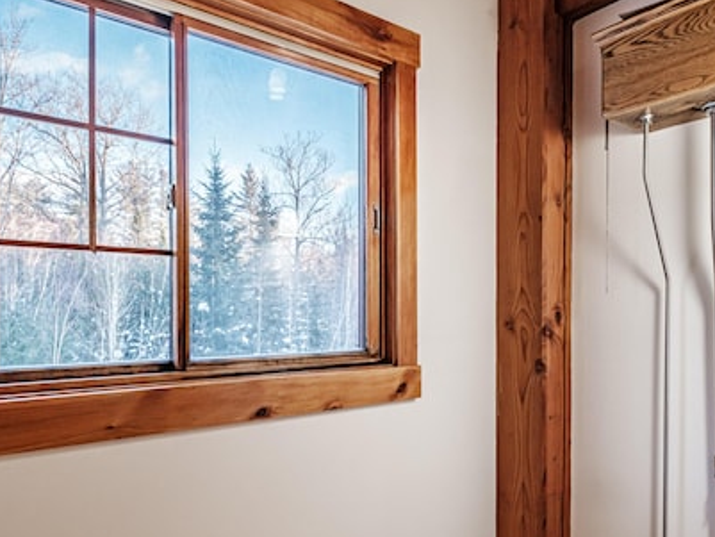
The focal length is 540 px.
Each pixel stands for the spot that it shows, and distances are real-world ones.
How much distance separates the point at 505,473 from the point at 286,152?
4.62ft

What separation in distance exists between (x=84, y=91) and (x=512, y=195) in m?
1.41

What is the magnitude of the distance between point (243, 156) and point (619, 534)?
178 centimetres

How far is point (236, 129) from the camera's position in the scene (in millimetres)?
1611

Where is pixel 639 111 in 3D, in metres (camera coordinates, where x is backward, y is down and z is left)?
(-1.65, -0.46, -0.84)

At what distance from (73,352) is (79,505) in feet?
1.17

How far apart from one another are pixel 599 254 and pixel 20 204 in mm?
1772

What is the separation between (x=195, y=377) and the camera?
1446 mm

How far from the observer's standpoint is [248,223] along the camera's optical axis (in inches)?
63.3

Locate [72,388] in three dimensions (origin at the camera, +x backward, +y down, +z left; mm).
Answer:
(-1272, 284, 672)

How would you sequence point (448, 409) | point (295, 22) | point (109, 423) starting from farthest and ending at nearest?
point (448, 409), point (295, 22), point (109, 423)

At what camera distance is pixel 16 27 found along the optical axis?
1.31 m

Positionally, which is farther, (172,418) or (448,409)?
(448,409)

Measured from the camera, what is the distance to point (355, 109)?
6.12 feet

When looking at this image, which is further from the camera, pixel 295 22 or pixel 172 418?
pixel 295 22

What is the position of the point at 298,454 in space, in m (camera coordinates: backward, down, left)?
(-1.55, 0.54, 0.17)

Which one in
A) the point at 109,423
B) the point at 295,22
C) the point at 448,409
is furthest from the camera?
the point at 448,409

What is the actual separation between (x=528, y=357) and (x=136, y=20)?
1.60 m

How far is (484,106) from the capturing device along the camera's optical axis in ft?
6.81

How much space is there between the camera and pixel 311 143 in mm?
1764

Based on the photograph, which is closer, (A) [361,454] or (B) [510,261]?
(A) [361,454]

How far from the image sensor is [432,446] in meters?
1.86

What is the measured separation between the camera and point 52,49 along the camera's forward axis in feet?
4.41
